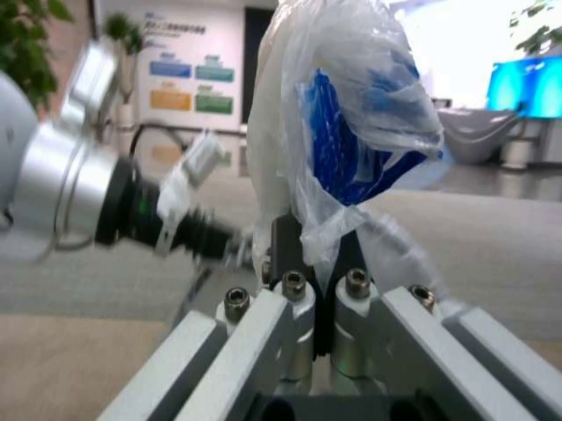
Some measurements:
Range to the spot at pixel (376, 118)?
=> It's roughly 11.9 centimetres from the lens.
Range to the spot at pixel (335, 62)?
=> It's roughly 12.2 centimetres from the lens.
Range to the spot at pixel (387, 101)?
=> It's roughly 11.9 centimetres from the lens.
